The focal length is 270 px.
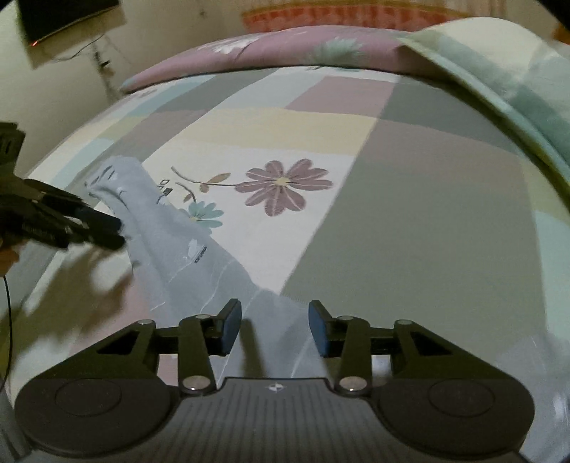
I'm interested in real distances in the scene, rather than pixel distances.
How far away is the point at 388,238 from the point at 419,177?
10.3 cm

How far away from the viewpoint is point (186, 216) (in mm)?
291

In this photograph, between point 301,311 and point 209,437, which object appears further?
point 301,311

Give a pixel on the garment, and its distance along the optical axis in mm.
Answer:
(185,246), 254 mm

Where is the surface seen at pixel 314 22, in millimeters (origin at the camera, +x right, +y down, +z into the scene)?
(315, -1859, 1625)

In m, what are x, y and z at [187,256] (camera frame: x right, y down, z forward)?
(-0.085, 0.011, 0.245)

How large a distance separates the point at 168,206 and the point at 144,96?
0.801 m

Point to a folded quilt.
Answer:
[506,71]

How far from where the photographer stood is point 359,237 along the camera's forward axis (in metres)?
0.228

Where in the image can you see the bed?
[410, 185]

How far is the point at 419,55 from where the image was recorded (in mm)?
449

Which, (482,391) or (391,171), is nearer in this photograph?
(482,391)

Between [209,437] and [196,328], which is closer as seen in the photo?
[209,437]

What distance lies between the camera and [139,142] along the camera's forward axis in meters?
0.480

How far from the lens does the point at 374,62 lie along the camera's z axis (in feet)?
1.735

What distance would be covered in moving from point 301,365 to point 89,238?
206 mm

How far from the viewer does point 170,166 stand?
375 mm

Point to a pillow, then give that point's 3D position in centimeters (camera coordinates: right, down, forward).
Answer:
[285, 50], at (2.5, -56.3, 61.7)

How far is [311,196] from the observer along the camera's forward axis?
275mm

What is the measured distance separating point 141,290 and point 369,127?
36.6cm

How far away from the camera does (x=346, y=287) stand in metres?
0.200
